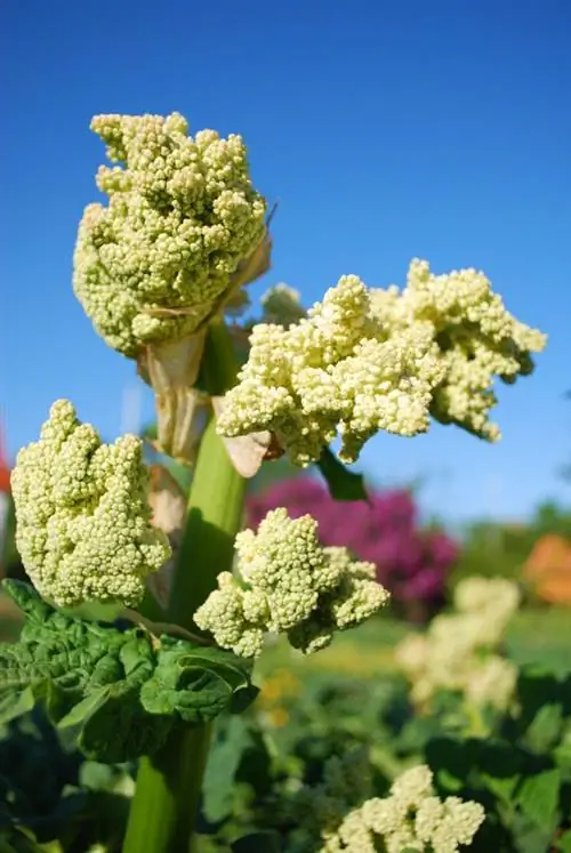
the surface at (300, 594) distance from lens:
737mm
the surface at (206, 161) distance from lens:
757mm
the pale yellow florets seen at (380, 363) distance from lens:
722mm
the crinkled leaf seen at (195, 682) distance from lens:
734mm
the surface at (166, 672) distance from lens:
743mm
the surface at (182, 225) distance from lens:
752mm
